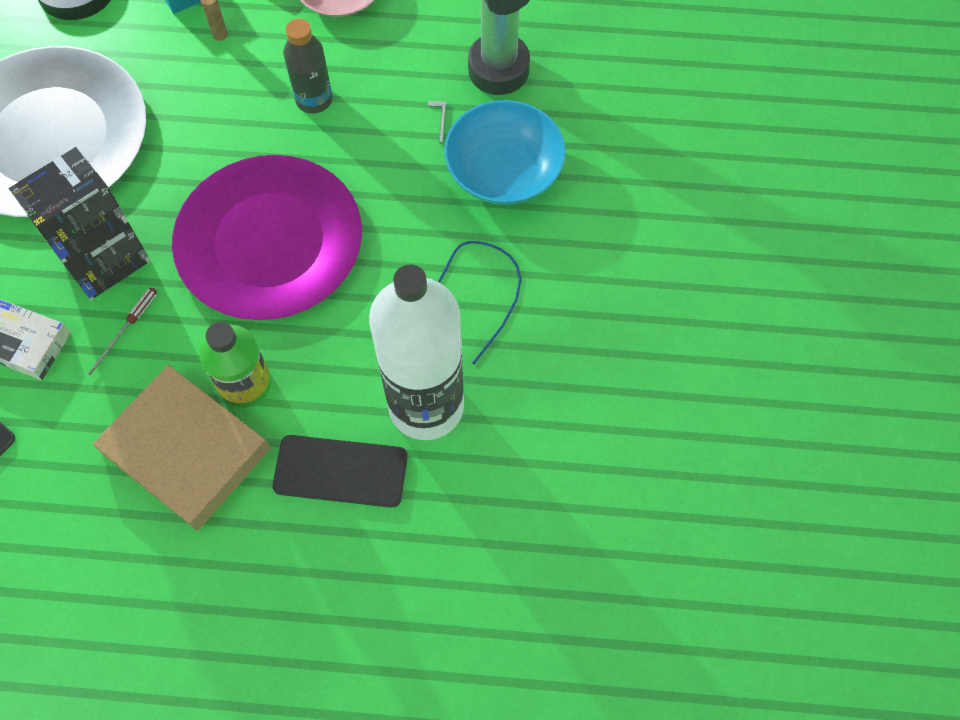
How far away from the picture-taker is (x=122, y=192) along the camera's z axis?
1374mm

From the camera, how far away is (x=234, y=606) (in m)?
1.17

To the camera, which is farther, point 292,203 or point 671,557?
point 292,203

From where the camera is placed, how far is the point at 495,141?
139.8cm

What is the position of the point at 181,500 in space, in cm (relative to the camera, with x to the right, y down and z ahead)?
(-32.5, 15.3, 117.7)

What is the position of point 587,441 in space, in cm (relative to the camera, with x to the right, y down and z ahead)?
(12.3, 9.3, 123.9)

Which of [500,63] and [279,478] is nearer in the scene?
[279,478]

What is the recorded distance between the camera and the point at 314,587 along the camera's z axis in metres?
1.17

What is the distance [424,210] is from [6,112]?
0.57 metres

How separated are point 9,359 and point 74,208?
0.21 metres

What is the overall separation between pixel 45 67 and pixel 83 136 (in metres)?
0.12

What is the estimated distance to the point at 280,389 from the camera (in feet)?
4.15

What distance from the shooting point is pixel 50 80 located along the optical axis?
4.708 ft

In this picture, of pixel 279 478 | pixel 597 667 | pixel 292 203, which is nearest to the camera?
pixel 597 667

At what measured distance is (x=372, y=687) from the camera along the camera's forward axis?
1.13 meters

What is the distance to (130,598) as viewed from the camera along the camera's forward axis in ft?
3.83

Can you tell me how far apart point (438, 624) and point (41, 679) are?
0.42 m
